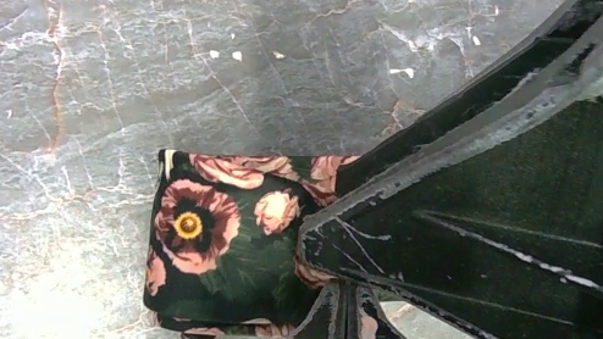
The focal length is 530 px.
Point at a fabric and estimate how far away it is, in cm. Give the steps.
Location: (230, 285)
Opposite edges: (245, 335), (252, 157)
Size in pixels = sqrt((252 - 245)^2 + (335 - 157)^2) = 178 px
Real size ≈ 4.7 cm
Distance = focal length * real size / size in pixels = 530 * 4.7 / 178 = 14.0 cm
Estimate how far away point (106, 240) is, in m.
0.157
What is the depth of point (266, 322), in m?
0.138
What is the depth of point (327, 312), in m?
0.115
